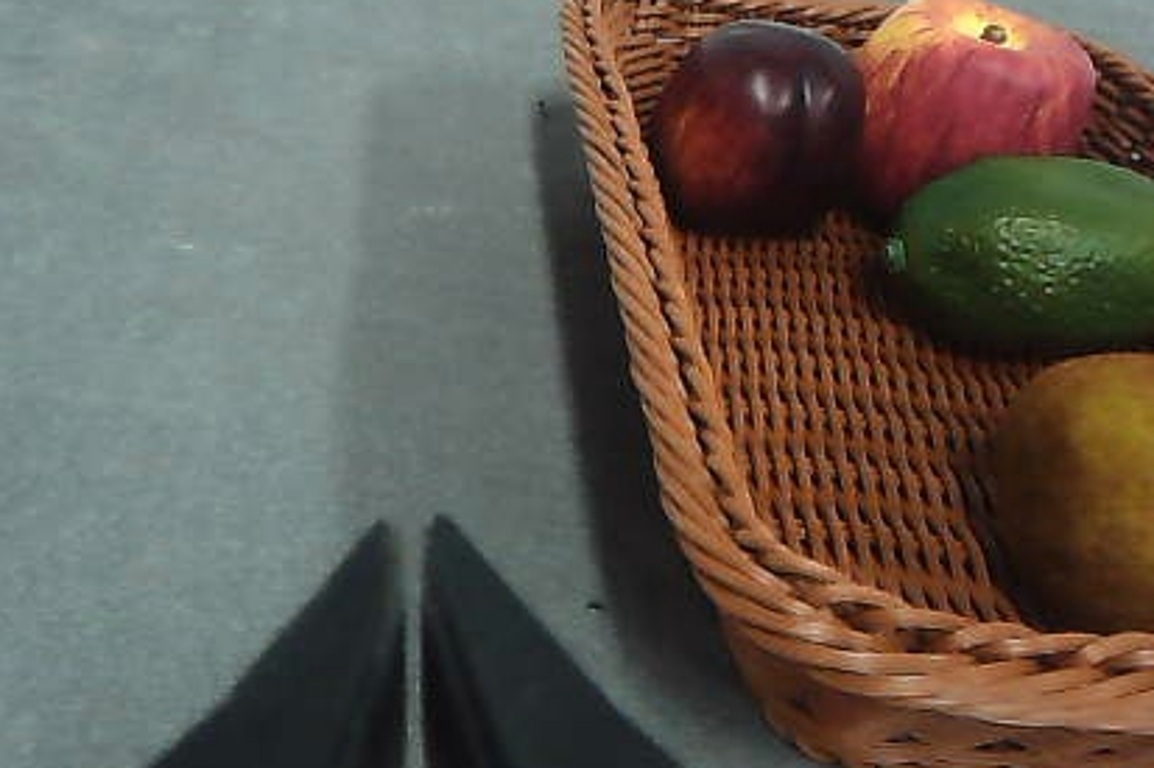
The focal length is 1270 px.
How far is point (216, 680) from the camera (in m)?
0.24
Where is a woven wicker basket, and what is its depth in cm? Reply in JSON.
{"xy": [820, 434], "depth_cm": 31.9}
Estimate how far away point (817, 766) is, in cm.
24.6
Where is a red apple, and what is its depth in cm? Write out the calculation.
Pixel: (968, 76)
Edges: (868, 116), (1080, 47)
Apparent size = sqrt((1080 - 868)^2 + (116 - 47)^2) = 223 px
Actual size ≈ 6.4 cm
Depth = focal length * actual size / apparent size = 1270 * 6.4 / 223 = 36.4 cm
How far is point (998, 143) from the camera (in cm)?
36.6
